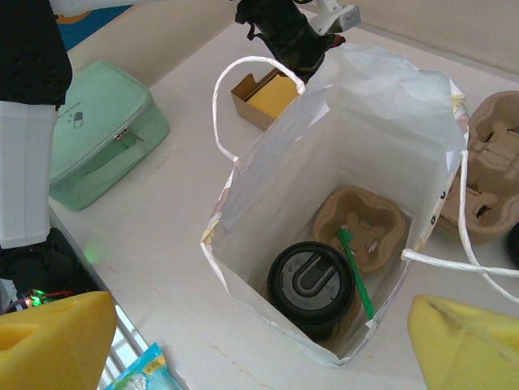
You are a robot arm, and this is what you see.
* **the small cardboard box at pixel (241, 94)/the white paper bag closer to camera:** the white paper bag
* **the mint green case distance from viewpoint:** 55.4 cm
